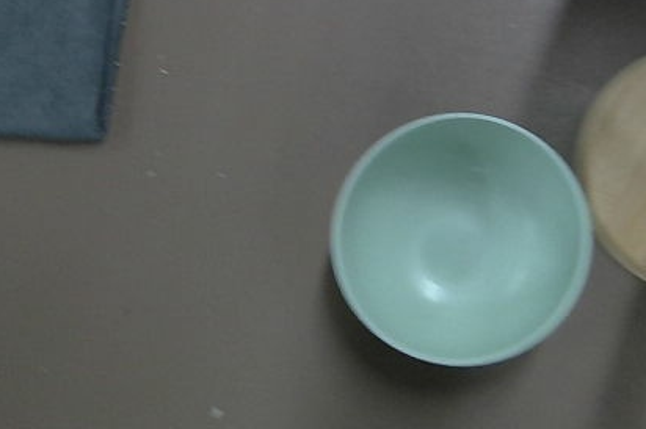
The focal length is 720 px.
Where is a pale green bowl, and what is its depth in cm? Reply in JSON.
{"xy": [461, 237], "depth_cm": 42.8}
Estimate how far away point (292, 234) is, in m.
0.448
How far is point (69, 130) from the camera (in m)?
0.465
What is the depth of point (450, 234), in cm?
42.9
